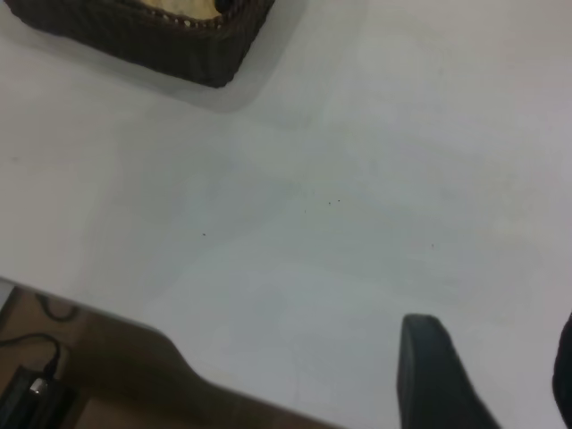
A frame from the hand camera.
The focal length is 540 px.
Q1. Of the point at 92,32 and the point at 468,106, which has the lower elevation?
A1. The point at 468,106

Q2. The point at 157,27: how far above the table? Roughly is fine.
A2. 9 cm

